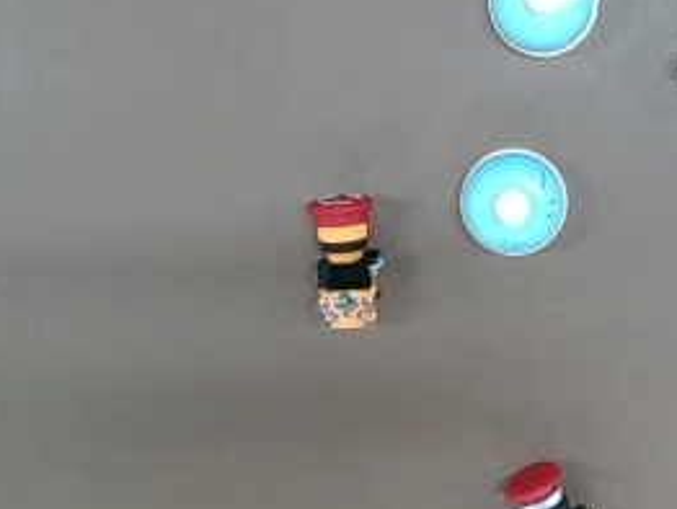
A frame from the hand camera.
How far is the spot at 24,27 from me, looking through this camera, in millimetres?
Looks like 644 mm.

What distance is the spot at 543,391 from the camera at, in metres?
0.613 m, roughly.

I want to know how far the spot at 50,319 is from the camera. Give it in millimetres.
Looks like 670 mm.

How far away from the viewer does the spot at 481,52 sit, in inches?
23.3 in or so.

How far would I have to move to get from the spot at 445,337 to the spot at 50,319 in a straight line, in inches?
Roughly 10.0 in.

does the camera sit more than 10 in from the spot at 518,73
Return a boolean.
true

